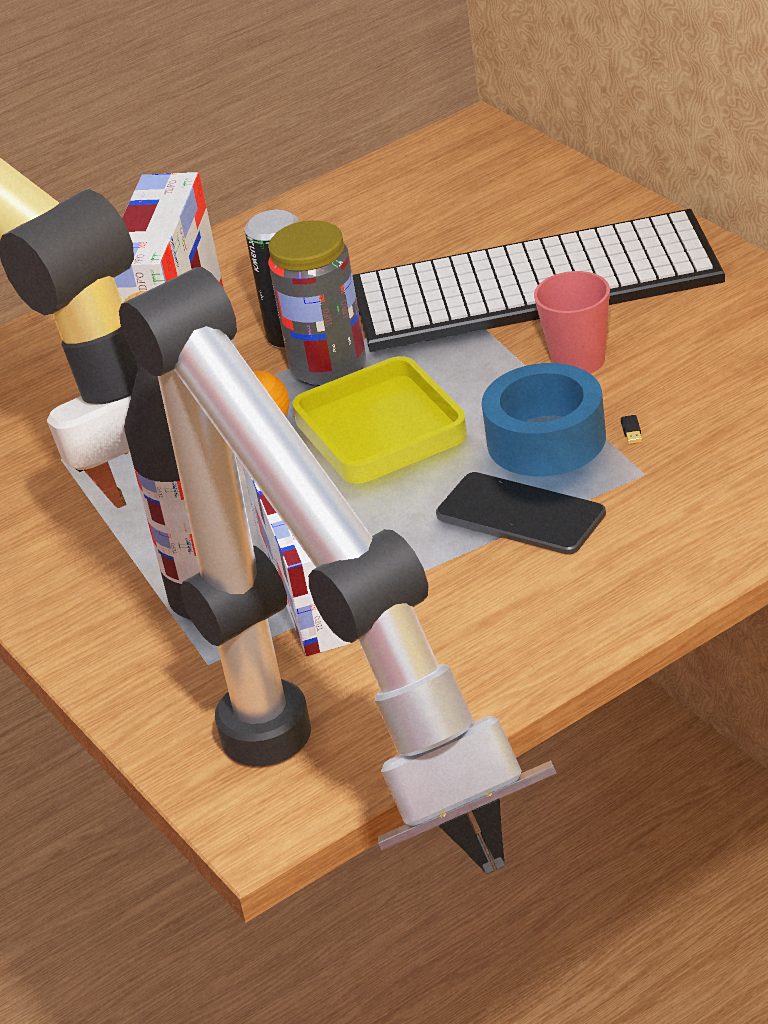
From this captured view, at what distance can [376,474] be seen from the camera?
2.074m

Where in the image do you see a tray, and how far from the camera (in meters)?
(379, 419), 2.143 meters

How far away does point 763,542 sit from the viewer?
6.333ft

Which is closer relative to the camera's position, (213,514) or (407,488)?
(213,514)

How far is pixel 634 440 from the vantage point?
2060 millimetres

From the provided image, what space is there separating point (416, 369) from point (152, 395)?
1.330 feet

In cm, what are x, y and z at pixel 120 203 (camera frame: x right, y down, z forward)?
(-47.5, -55.6, 410.4)

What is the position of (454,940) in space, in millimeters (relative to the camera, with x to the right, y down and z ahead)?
(81, 495, 2631)

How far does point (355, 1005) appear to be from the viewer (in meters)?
2.575

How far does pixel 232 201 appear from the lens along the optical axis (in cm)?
405.4

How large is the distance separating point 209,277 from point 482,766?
381 millimetres

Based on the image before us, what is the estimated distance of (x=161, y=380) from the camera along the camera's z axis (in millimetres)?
1588

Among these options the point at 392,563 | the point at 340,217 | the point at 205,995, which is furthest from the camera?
the point at 205,995

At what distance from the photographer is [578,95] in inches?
96.45

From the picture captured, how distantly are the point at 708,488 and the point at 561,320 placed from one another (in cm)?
22.9

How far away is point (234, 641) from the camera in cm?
173.4

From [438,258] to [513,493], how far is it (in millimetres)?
403
